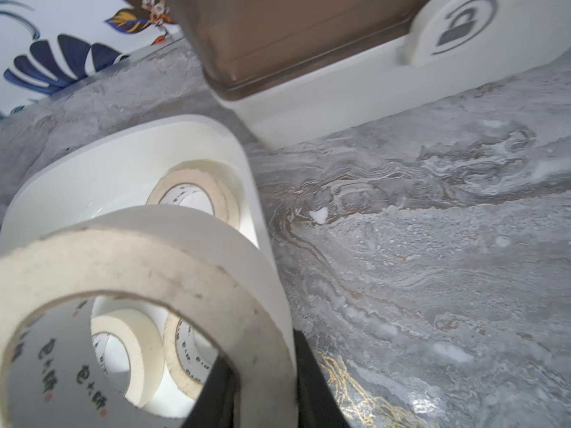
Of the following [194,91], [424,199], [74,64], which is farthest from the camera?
[74,64]

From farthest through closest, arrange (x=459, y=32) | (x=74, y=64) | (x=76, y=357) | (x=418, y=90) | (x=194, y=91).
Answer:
(x=74, y=64), (x=194, y=91), (x=418, y=90), (x=459, y=32), (x=76, y=357)

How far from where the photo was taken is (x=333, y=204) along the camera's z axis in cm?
28.8

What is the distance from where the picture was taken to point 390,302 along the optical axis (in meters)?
0.27

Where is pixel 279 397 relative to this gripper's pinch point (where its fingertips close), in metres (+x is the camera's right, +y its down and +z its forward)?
(0.005, 0.001, -0.025)

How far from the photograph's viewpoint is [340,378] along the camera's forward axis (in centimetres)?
26.6

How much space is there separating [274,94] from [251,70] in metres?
0.03

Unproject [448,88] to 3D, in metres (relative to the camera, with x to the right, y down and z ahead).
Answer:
(0.165, -0.119, 0.256)

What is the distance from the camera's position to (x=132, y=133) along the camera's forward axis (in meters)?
0.25

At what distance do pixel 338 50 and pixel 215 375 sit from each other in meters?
0.18

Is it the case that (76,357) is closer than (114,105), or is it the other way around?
(76,357)

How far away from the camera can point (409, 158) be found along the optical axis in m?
0.28

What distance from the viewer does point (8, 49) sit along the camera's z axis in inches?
13.71

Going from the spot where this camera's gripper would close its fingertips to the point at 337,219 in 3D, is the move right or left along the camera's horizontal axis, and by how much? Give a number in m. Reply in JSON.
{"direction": "right", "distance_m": 0.066}

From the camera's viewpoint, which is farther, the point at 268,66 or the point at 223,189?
the point at 223,189

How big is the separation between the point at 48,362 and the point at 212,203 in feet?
0.67

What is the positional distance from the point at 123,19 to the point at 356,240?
1.561 feet

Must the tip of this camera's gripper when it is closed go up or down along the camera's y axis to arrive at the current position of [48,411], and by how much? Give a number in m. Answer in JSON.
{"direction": "down", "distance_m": 0.017}

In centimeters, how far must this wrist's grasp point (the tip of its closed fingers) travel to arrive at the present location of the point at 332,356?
20.7

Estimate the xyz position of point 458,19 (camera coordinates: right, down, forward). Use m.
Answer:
(0.099, -0.105, 0.144)

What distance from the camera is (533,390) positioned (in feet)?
0.78

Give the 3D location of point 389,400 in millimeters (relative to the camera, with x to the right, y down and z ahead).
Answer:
(104, 176, 256)

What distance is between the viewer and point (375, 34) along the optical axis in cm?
15.9

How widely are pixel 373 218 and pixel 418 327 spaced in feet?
0.37

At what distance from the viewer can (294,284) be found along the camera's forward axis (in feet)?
0.93

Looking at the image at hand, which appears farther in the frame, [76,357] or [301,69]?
[301,69]

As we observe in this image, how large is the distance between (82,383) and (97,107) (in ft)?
1.44
